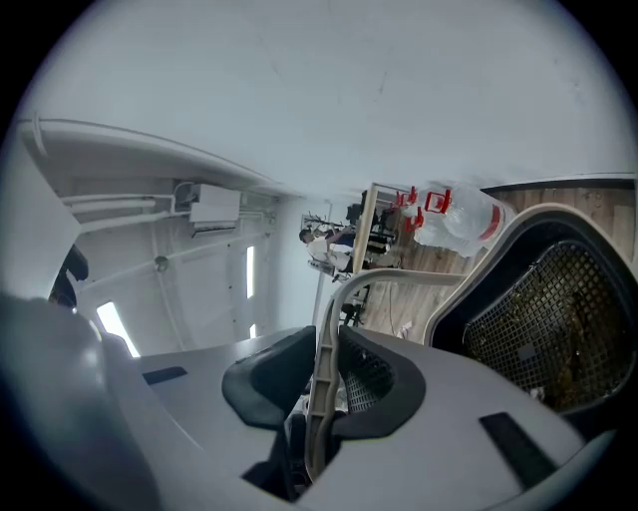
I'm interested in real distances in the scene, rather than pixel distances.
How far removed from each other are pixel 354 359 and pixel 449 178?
1004 mm

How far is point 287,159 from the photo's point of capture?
1034 mm

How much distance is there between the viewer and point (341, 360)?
0.301 ft

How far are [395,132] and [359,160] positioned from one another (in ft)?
1.31

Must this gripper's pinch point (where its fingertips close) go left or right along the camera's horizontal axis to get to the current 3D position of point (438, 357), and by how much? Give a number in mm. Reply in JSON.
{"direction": "right", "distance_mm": 64}

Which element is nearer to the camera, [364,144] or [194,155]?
[364,144]

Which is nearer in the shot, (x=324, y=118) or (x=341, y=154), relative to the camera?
(x=324, y=118)

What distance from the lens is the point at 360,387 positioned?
0.230ft

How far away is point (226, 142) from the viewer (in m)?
0.73

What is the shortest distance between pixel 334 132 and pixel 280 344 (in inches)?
30.70

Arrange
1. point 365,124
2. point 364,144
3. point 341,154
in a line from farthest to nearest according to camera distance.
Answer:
point 341,154, point 364,144, point 365,124

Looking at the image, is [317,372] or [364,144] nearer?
[317,372]

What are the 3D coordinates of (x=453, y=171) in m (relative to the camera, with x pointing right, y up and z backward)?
(0.652, 0.399, -0.555)

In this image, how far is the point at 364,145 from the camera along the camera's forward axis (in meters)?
0.64

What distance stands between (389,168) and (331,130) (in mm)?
469

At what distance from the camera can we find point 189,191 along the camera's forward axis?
1.44 metres

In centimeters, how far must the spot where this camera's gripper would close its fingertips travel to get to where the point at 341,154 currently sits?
95.1

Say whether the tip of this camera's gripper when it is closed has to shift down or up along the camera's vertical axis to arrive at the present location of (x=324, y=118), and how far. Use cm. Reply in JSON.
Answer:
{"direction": "up", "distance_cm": 57.7}

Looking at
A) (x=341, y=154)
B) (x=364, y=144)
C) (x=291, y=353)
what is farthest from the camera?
(x=341, y=154)

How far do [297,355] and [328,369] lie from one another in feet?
0.09

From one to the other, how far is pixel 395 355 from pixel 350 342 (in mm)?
30

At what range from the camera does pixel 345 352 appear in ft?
0.29

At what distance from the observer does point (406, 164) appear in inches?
27.47

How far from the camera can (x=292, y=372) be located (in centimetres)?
7.5

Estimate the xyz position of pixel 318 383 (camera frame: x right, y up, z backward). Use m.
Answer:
(-0.003, -0.092, -0.085)

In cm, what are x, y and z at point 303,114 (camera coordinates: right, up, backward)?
(-7.3, 53.7, -46.8)

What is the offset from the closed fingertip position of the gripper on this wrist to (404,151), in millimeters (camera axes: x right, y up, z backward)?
(389, 519, -468)
